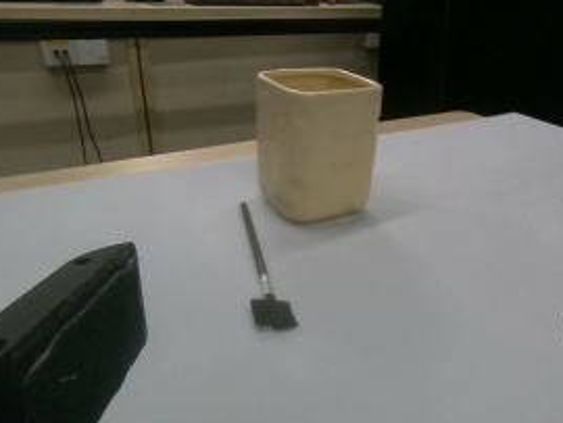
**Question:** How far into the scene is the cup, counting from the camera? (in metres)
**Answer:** 0.319m.

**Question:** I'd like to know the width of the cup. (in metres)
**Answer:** 0.092m.

